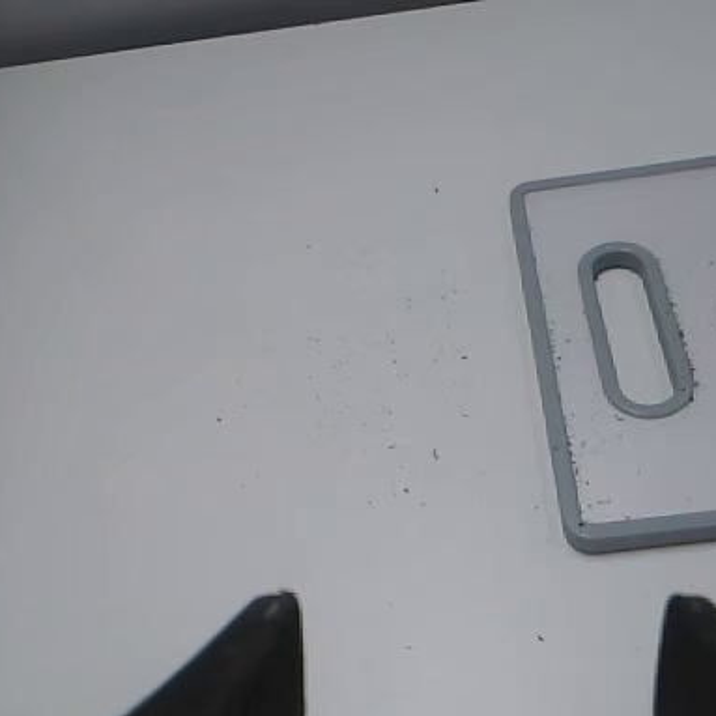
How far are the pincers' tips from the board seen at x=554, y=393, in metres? About 0.302 metres.
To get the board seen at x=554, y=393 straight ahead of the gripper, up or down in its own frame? Down.
